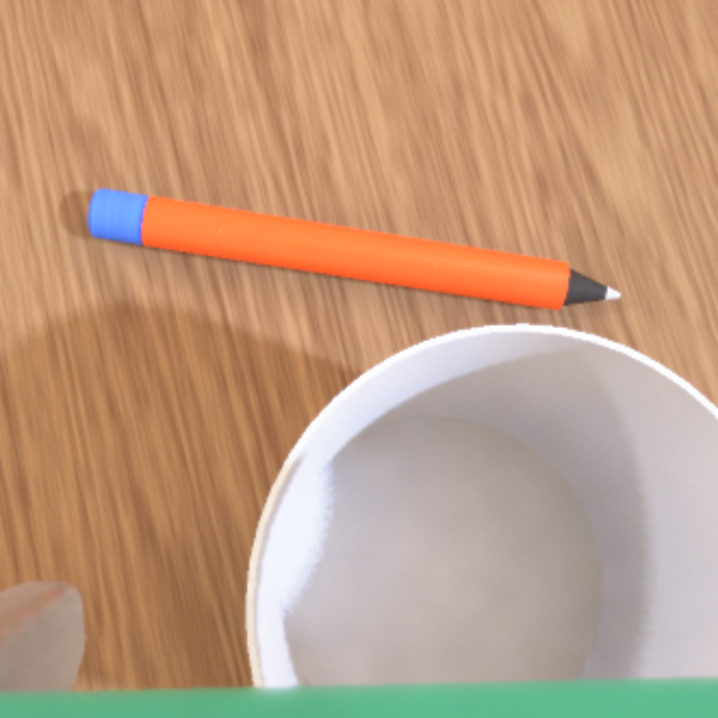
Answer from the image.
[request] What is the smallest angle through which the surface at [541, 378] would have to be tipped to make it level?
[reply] 88°
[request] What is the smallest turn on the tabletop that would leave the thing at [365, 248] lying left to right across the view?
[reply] 8°
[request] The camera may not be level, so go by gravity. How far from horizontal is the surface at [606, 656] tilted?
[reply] 86°
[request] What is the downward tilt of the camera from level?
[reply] 78°
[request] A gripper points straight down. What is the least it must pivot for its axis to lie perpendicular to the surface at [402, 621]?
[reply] 0°
